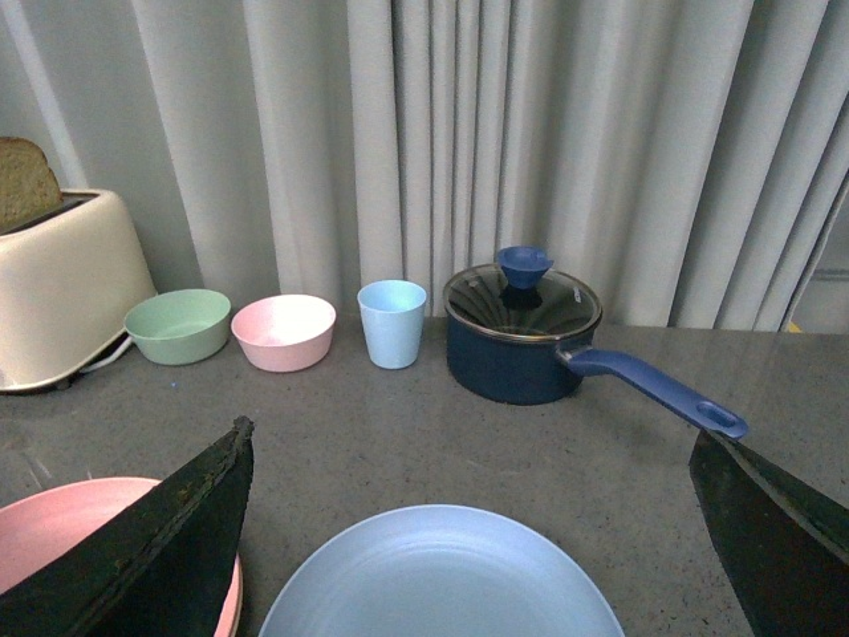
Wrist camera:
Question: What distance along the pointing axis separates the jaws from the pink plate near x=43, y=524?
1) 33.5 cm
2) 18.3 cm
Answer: 2) 18.3 cm

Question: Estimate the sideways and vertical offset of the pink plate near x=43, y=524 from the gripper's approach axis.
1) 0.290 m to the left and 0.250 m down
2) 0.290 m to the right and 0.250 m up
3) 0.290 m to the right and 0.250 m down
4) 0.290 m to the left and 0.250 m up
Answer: 1) 0.290 m to the left and 0.250 m down

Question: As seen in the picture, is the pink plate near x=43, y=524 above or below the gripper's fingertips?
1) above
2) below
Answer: 2) below

